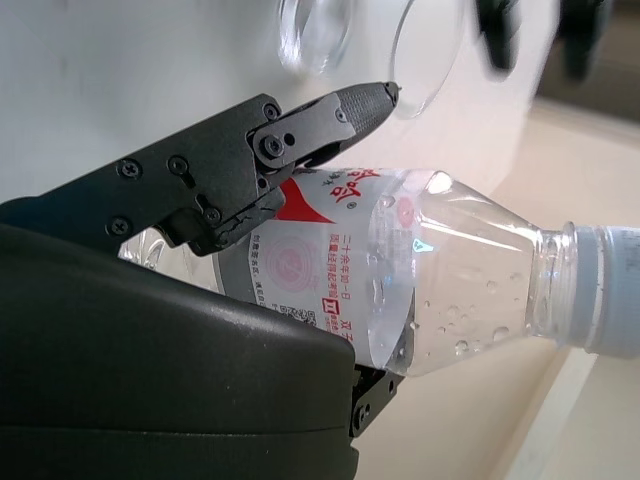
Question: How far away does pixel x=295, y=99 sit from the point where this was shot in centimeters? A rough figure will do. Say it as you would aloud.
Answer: twenty-six centimetres

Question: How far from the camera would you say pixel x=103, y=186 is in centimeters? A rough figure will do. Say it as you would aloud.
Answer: seven centimetres

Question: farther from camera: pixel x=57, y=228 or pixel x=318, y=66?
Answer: pixel x=318, y=66

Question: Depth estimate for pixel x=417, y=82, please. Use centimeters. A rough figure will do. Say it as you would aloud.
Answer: thirty-six centimetres

